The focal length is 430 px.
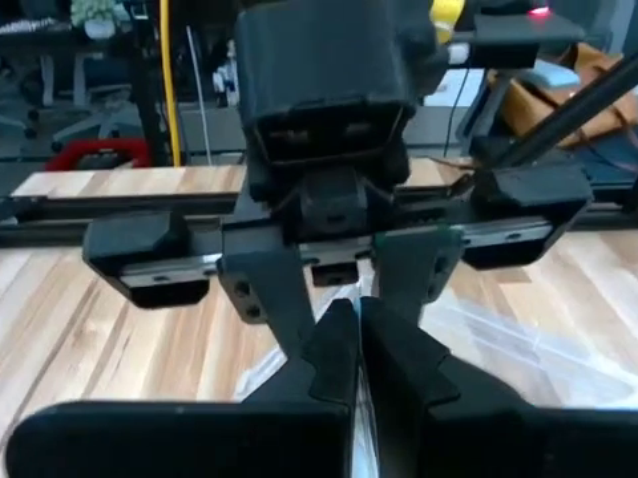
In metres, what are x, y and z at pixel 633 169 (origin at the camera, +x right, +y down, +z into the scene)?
(0.767, -0.171, 1.069)

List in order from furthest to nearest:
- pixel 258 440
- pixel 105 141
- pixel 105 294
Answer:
pixel 105 141 > pixel 105 294 > pixel 258 440

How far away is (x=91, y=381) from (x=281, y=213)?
0.869 ft

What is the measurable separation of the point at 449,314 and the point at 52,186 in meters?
0.537

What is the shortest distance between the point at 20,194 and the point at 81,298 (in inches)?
9.90

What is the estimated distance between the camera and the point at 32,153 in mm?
2491

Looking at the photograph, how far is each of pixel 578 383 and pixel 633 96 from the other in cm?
126.6

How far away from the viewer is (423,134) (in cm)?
256.5

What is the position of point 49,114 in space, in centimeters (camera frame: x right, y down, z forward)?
(-178.5, -82.4, 277.3)

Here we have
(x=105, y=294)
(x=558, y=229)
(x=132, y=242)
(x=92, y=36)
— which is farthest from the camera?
(x=92, y=36)

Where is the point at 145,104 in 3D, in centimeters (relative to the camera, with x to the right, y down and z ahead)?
(-78.3, -60.8, 191.0)

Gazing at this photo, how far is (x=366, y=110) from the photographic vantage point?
0.393ft

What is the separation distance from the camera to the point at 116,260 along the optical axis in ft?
0.477

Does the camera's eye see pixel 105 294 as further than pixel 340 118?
Yes

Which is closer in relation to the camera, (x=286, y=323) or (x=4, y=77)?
(x=286, y=323)

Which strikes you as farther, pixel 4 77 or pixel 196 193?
pixel 4 77

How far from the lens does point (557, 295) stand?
395 mm

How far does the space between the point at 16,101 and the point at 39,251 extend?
9.969 ft

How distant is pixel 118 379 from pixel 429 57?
0.321 m

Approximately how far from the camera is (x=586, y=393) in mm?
314

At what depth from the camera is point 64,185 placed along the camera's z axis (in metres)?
0.575

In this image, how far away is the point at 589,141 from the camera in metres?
1.176

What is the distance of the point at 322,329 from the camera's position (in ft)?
0.273
